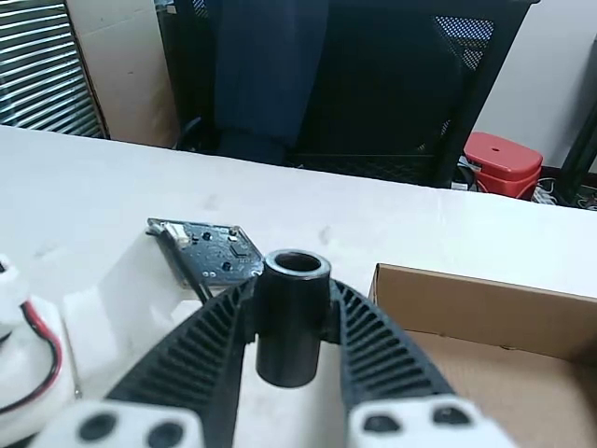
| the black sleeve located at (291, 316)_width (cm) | 2.1 |
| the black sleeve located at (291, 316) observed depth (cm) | 11.8 |
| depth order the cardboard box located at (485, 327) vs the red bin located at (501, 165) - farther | red bin |
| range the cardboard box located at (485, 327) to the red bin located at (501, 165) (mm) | 1704 |
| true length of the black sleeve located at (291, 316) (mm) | 41 |
